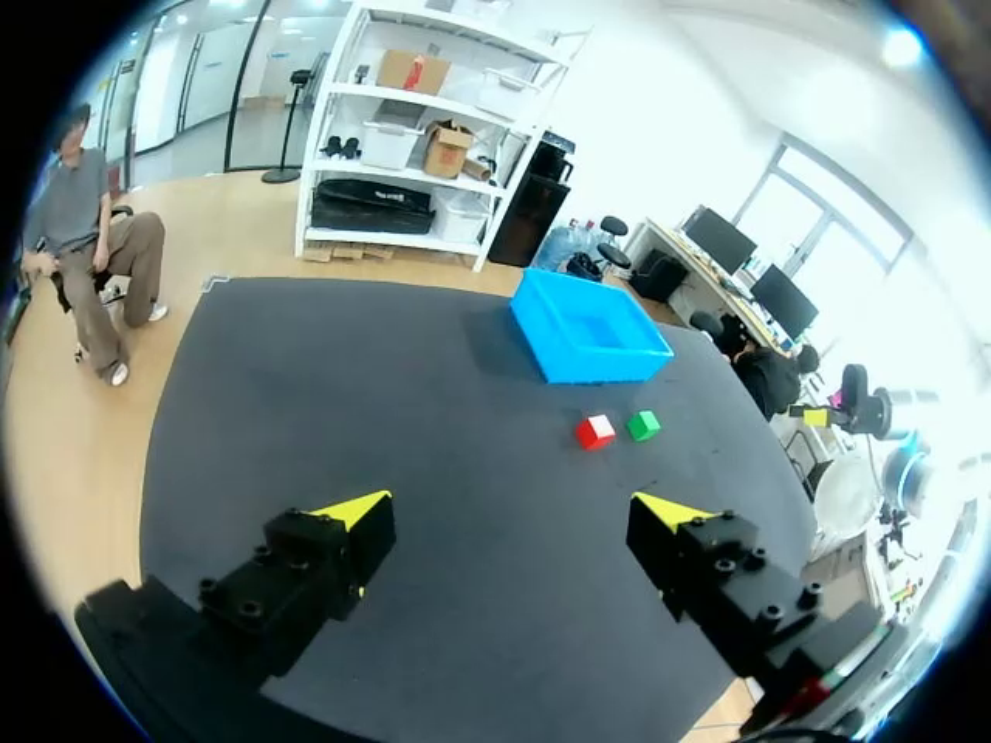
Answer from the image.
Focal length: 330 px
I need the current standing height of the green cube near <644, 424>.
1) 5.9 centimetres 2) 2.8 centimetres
2
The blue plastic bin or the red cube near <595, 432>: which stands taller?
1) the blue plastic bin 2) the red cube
1
